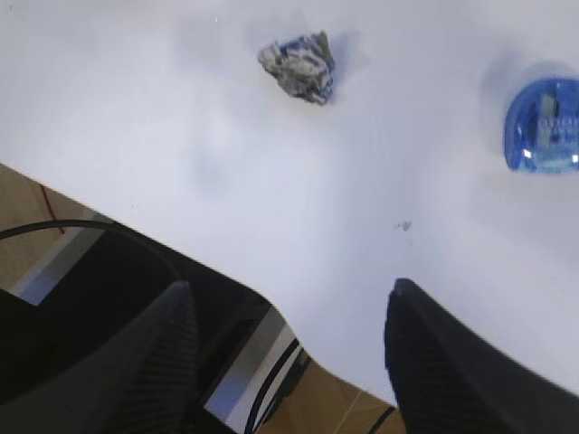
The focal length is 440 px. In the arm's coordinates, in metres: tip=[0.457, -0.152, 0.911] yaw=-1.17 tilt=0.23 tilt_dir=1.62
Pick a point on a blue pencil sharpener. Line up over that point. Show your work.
Blue pencil sharpener: at (541, 126)
Where the gripper would land: (332, 173)
Offset right in the picture ≈ 0.089 m
Offset up in the picture ≈ 0.031 m
Picture right, in the arm's axes = (cos(yaw), sin(yaw)) = (cos(-1.17), sin(-1.17)) = (0.390, -0.921)
Picture up, in the arm's axes = (-sin(yaw), cos(yaw)) = (0.921, 0.390)
Move = offset right × picture right + offset up × picture up = 0.089 × (0.390, -0.921) + 0.031 × (0.921, 0.390) = (0.063, -0.070) m
Target = tip + move = (0.457, -0.152) + (0.063, -0.070) = (0.520, -0.222) m
Length of the move = √(0.063² + (-0.070)²) = 0.094 m
Lined up before the move (within 0.02 m)? 0.094 ≥ 0.02, so no
